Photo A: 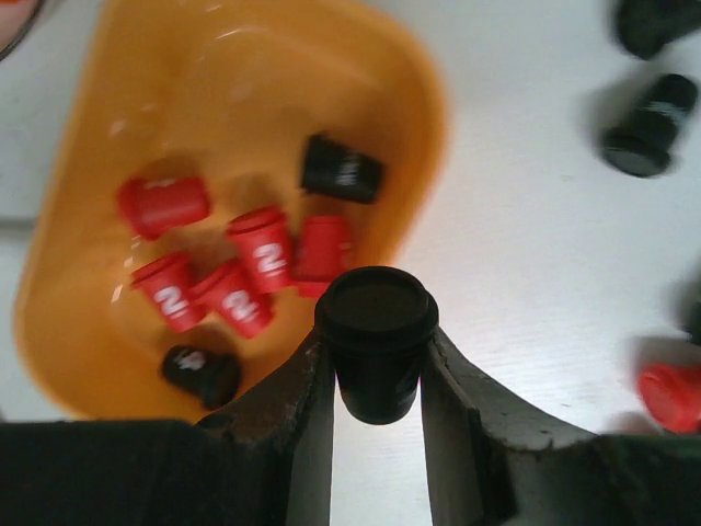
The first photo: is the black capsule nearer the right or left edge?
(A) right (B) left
B
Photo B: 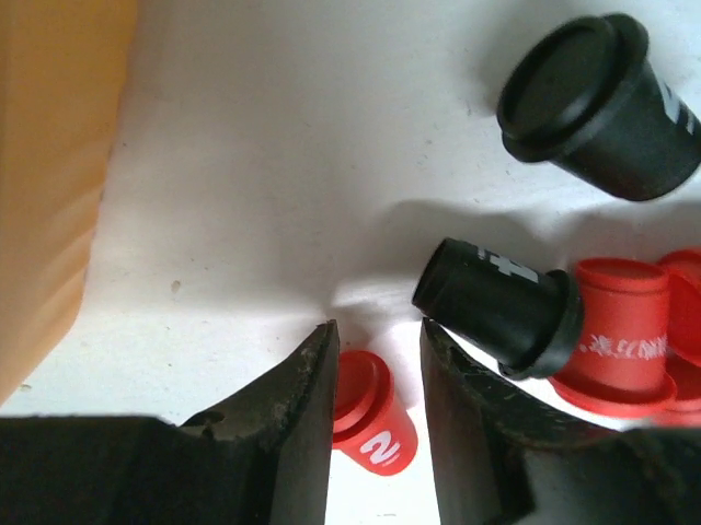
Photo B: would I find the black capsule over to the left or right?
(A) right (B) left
A
